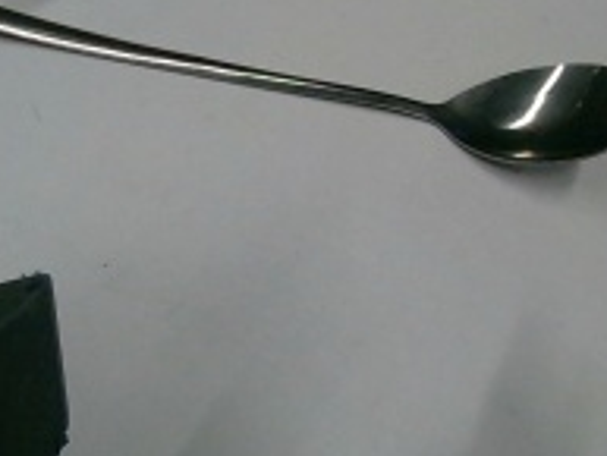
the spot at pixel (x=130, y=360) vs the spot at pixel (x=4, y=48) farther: spot at pixel (x=4, y=48)
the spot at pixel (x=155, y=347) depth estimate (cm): 13.6
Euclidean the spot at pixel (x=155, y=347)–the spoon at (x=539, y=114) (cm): 11.1
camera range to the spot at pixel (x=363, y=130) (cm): 18.3
